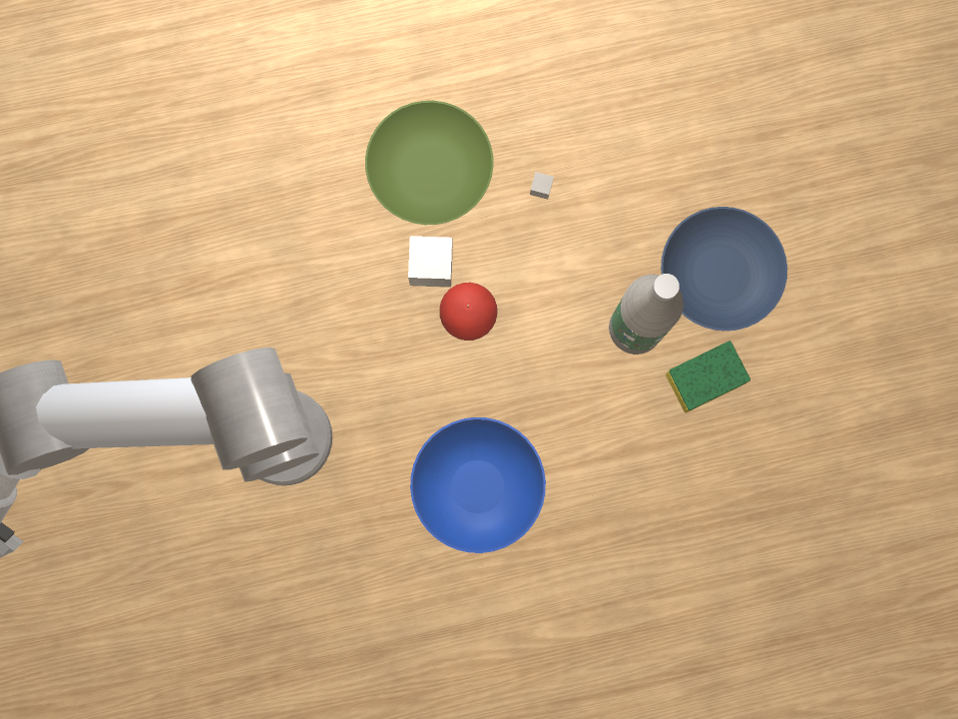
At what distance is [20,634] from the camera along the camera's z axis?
5.993 feet

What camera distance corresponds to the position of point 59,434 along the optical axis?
5.106ft

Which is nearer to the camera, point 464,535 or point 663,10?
point 464,535

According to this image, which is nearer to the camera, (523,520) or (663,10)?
(523,520)

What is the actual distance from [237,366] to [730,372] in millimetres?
716

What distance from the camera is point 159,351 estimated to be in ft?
6.175

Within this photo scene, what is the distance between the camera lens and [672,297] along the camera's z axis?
1591 millimetres

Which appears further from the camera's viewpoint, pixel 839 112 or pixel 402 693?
pixel 839 112

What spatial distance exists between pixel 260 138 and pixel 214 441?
1.965 ft

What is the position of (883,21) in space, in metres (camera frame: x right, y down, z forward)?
(0.588, -0.491, 1.956)

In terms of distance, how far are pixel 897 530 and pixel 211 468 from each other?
0.950 meters

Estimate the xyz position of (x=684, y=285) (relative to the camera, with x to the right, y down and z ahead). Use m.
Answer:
(0.288, -0.104, 1.892)

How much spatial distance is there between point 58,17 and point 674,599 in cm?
120.7

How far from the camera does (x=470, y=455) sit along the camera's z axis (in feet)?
6.098

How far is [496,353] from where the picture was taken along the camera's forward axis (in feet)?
6.182

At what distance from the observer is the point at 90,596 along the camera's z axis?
1834 mm

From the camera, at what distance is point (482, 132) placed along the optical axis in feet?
6.209
